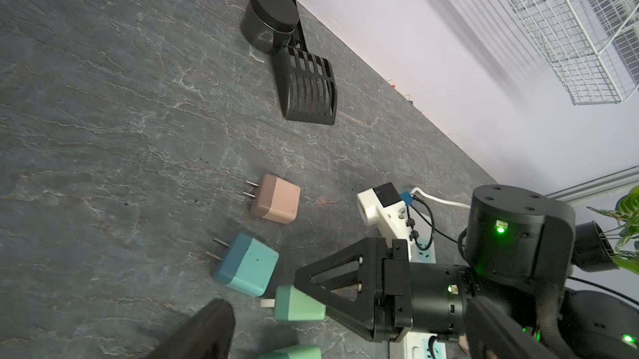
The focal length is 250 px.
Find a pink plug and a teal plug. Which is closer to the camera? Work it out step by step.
Pink plug: at (275, 200), depth ≈ 26.3 cm
Teal plug: at (248, 268), depth ≈ 22.3 cm
Depths: 22.3 < 26.3
Closer to the camera: teal plug
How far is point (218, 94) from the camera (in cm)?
30.1
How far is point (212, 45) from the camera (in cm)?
32.3
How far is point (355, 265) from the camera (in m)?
0.230
